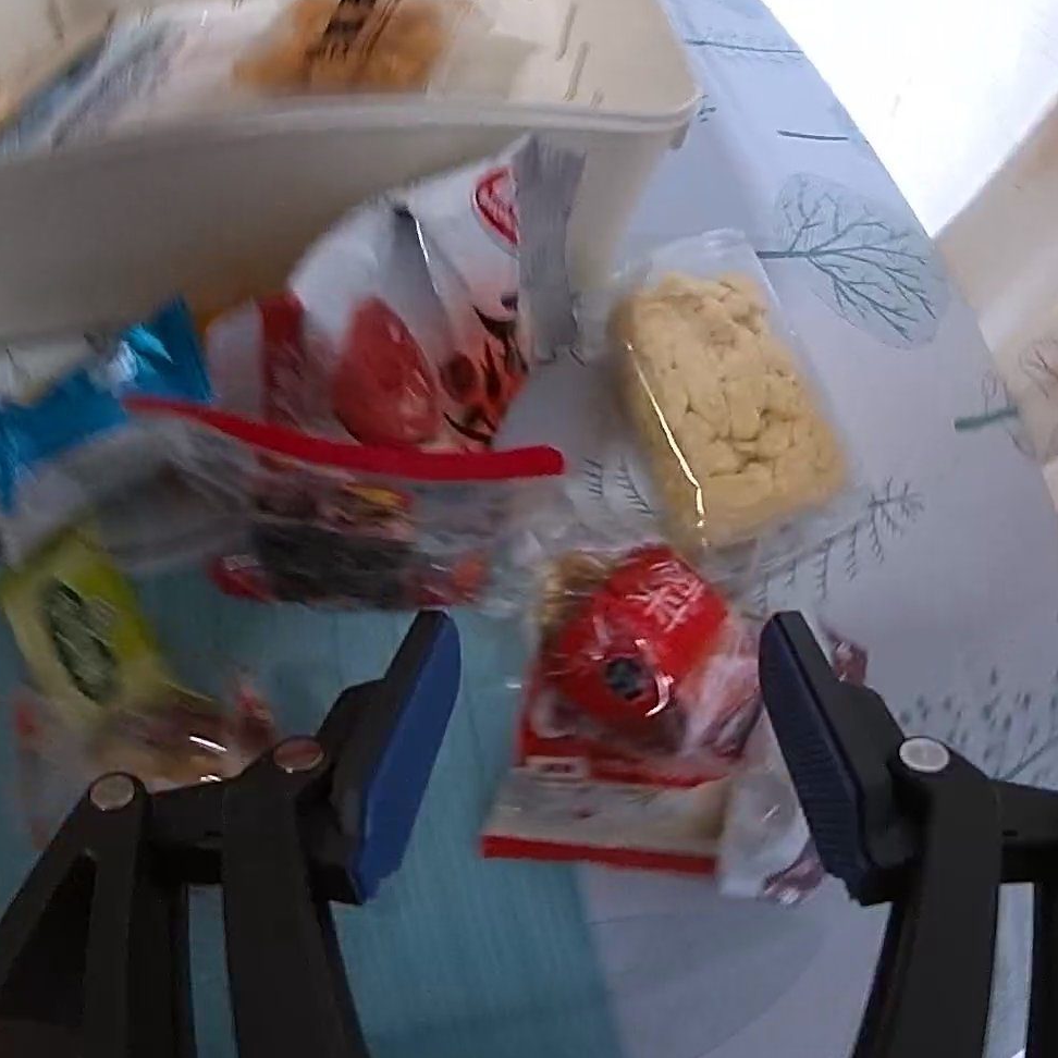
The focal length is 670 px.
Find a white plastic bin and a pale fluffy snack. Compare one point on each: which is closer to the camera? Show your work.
White plastic bin: pixel (64, 240), depth ≈ 13.4 cm
Pale fluffy snack: pixel (742, 445), depth ≈ 18.8 cm
Comparison: 13.4 < 18.8
Closer: white plastic bin
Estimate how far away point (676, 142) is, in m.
0.162
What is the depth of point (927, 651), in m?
0.204
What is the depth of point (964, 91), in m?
0.254
